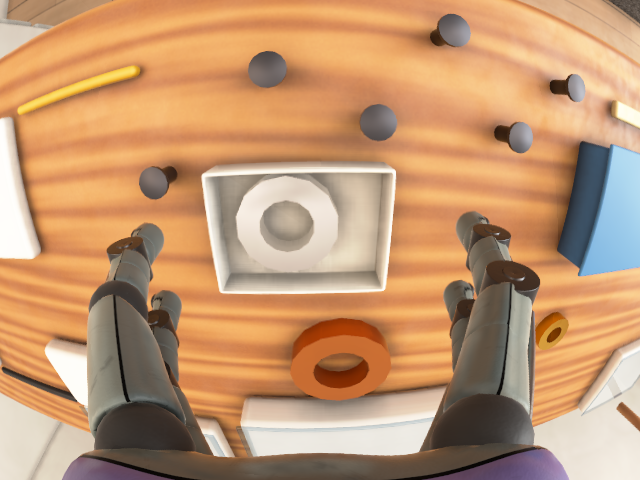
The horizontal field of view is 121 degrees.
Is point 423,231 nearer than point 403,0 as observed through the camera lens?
No

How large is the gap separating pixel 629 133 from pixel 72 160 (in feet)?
2.20

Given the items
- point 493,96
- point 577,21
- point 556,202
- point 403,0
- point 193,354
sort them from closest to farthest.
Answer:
point 403,0
point 493,96
point 556,202
point 193,354
point 577,21

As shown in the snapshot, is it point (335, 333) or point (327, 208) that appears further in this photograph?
point (335, 333)

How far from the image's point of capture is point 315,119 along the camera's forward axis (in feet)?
0.78

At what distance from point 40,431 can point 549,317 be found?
2.08m

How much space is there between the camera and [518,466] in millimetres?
25

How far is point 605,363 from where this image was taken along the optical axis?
0.43 m

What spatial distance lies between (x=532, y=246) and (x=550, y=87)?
180 millimetres

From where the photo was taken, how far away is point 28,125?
0.21 meters

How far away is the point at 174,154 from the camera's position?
0.24m

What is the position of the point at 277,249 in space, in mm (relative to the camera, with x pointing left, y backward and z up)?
(36, -257, -8)

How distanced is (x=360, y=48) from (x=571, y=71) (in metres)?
0.24

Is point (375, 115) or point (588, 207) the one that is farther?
point (588, 207)

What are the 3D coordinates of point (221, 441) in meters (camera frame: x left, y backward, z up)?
(0.160, -0.398, -0.327)

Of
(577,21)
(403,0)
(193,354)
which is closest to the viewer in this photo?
(403,0)

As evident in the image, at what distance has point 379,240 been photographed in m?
0.28

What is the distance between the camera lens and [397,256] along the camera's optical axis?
0.29 metres

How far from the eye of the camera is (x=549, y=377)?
413 mm

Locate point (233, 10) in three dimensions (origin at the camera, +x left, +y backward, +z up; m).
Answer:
(0.072, -0.193, 0.190)

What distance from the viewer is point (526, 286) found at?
0.07 m

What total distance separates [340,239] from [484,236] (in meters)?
0.18

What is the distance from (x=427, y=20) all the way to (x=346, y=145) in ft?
0.45
